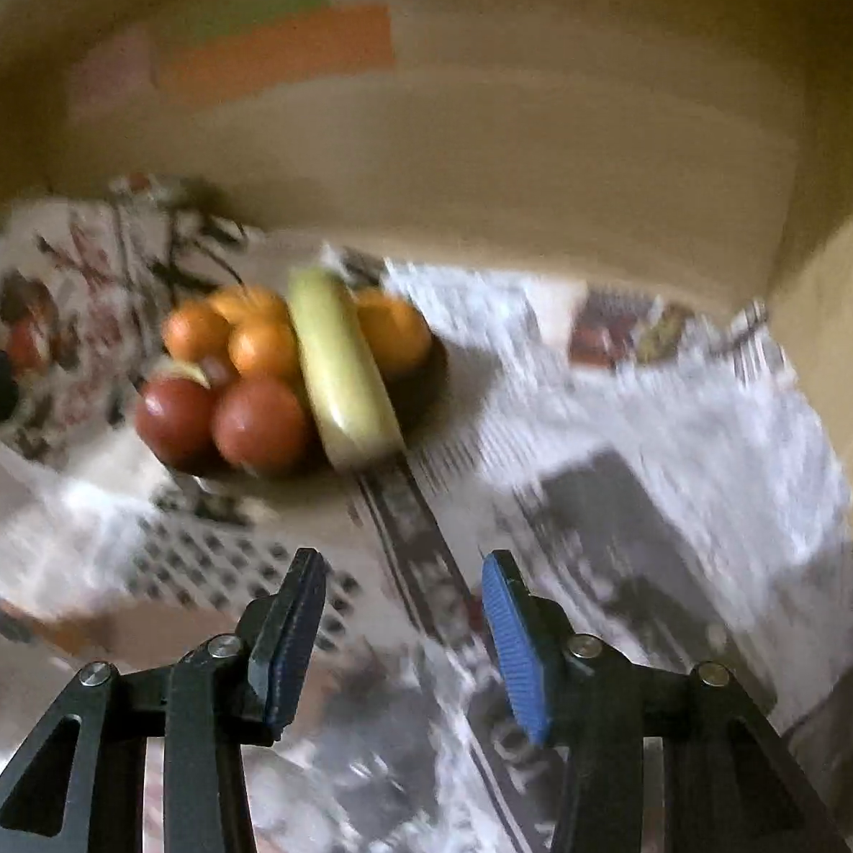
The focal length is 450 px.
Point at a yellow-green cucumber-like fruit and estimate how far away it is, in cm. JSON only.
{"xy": [359, 430], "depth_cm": 18.9}
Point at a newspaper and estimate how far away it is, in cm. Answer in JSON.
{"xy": [647, 453], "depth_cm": 23.0}
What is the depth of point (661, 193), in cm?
24.4
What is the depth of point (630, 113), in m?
0.210
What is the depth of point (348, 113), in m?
0.270
